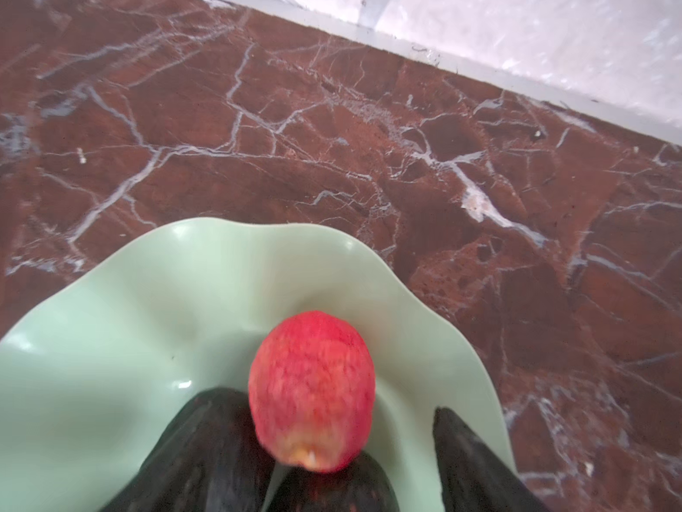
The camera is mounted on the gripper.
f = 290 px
**Question:** On a mirror-reversed display of this view, which side of the red apple-like fruit at x=312, y=369 would the dark avocado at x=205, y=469 show up on, left or right?
**Answer:** Right

**Question:** If you edit the photo so the red apple-like fruit at x=312, y=369 and the dark avocado trade places, would the red apple-like fruit at x=312, y=369 then be on the left or right of the dark avocado?
**Answer:** Left

**Question:** Is the pale green fruit bowl at x=153, y=331 closer to the image's left edge than to its right edge?
**Answer:** Yes

